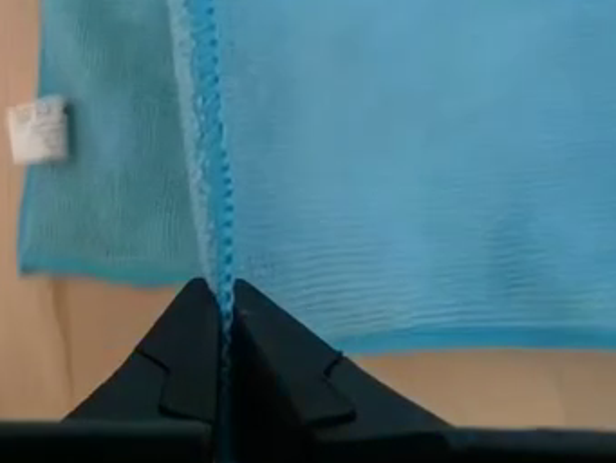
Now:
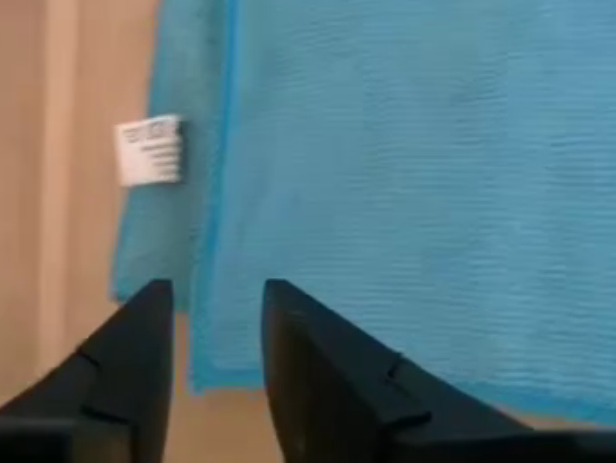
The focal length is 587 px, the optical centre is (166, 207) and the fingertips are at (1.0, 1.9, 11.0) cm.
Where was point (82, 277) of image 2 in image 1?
out of view
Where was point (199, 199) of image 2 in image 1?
[87, 171]
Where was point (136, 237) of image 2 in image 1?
[35, 211]
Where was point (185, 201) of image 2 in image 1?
[75, 175]
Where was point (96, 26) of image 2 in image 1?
out of view
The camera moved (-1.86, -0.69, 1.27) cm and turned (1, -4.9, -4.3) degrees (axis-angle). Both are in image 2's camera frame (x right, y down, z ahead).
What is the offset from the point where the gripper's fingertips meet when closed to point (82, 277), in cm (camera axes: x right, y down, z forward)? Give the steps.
In image 1: out of view, so can't triangulate
Estimated depth ≈ 19.4 cm
Right of the camera = (x - centre x) * depth / focal length = (82 - 166) * 19.4 / 587 = -2.8 cm
Down from the camera = (y - centre y) * depth / focal length = (277 - 207) * 19.4 / 587 = 2.3 cm
From the fingertips = (right, down, depth) - fingertips = (-2.8, 2.3, 19.4) - (1.0, 1.9, 11.0) = (-3.8, 0.4, 8.4) cm
Would closing now pinch that exact spot? no
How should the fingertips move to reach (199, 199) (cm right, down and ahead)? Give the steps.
In image 1: (87, 171)
Lens distortion: small
With the camera's turn undone = (87, 171) rotated by (-1, 4.9, 4.3) degrees = (140, 178)
Disparity in x = 140 - 199 = -59 px
Pixels from centre = 140 - 166 = -26 px
Depth = (focal length * move right - pixels from centre * move ahead) / disparity = (587 * (-1.86) - (-26) * 1.27) / (-59) = (-1091.82 - (-33.02)) / (-59) = -1058.8 / (-59) = 17.9 cm
Right of the camera = (x - centre x) * depth / focal length = (199 - 166) * 17.9 / 587 = 1.0 cm
Down from the camera = (y - centre y) * depth / focal length = (199 - 207) * 17.9 / 587 = -0.2 cm
From the fingertips = (right, down, depth) - fingertips = (1.0, -0.2, 17.9) - (1.0, 1.9, 11.0) = (0.0, -2.1, 6.9) cm
Would closing now pinch that exact spot? no
